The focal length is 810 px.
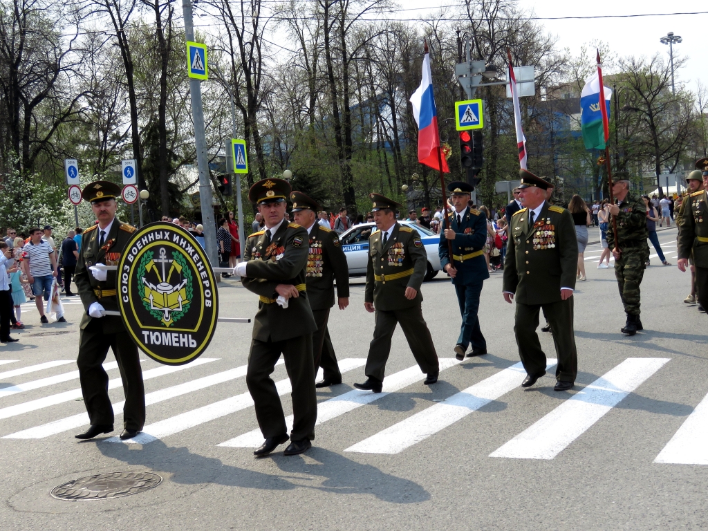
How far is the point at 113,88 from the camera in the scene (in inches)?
1602

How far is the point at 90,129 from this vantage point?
43476 mm

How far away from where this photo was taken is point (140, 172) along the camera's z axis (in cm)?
4175

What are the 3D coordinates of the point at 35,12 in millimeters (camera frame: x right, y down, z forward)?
(-13902, -11067, 35693)

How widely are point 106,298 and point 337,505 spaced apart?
109 inches

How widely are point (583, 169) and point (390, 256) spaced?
5485 centimetres

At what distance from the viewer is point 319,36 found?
40.6 meters

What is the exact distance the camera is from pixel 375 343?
777 centimetres

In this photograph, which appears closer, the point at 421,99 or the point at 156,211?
the point at 421,99

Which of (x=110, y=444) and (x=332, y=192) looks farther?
(x=332, y=192)

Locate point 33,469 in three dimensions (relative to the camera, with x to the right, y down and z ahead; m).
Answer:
(-2.26, 1.44, 5.77)

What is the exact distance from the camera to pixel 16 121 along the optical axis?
38.2 metres

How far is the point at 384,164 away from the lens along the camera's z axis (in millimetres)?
52416

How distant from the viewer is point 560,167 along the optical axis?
58.4m

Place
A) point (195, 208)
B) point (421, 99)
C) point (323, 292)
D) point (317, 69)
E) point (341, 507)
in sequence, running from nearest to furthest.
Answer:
point (341, 507)
point (323, 292)
point (421, 99)
point (317, 69)
point (195, 208)

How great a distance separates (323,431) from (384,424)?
491 mm

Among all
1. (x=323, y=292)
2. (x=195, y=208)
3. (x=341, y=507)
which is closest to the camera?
(x=341, y=507)

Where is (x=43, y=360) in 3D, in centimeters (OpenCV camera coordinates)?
(-426, 131, 1123)

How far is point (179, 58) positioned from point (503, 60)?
55.1ft

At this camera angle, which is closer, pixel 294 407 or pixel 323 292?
pixel 294 407

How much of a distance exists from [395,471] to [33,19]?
1449 inches

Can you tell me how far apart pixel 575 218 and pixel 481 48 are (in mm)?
33653

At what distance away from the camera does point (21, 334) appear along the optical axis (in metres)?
14.3
